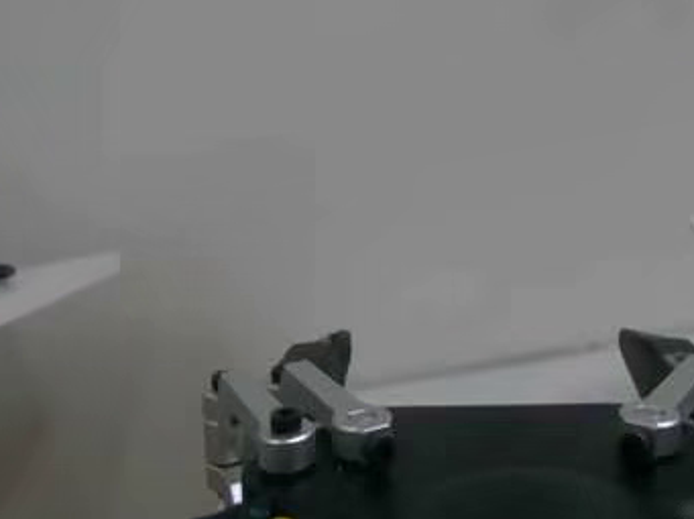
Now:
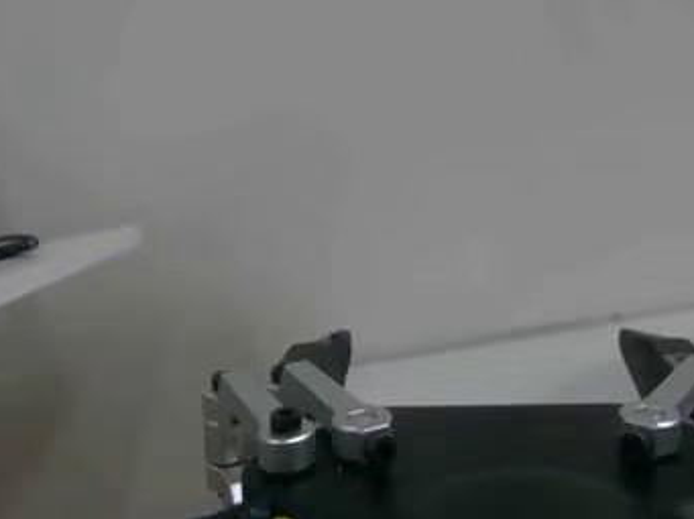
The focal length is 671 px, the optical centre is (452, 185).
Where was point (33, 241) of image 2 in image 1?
[9, 269]
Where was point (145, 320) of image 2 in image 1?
[124, 345]
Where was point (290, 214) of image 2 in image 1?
[270, 241]
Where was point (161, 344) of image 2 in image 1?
[140, 370]
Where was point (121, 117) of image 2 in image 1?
[102, 142]
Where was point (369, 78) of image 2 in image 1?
[351, 106]
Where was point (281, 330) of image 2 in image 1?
[261, 356]
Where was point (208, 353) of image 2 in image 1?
[187, 378]
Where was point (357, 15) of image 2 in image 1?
[339, 44]
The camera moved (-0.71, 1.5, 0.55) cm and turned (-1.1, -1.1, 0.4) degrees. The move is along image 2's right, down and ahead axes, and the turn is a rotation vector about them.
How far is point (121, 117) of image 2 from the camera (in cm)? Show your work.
Same point in image 1: (102, 142)
Lens distortion: small
Without the rotation = (102, 142) rotated by (1.1, 1.1, -0.4) degrees = (117, 132)
Parallax in y = 132 - 117 = 15 px
Pixels from centre = 132 - 185 = -53 px
Depth = (focal length × move down - pixels from centre × move ahead) / parallax = (671 × 1.5 - (-53) × 0.55) / 15 = (1006.5 - (-29.15)) / 15 = 1035.65 / 15 = 69.0 cm
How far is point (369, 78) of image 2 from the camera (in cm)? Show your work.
Same point in image 1: (351, 106)
Lens distortion: small
Without the rotation = (351, 106) rotated by (1.1, 1.1, -0.4) degrees = (363, 94)
Parallax in y = 94 - 78 = 16 px
Pixels from centre = 94 - 185 = -91 px
Depth = (focal length × move down - pixels from centre × move ahead) / parallax = (671 × 1.5 - (-91) × 0.55) / 16 = (1006.5 - (-50.05)) / 16 = 1056.55 / 16 = 66.0 cm
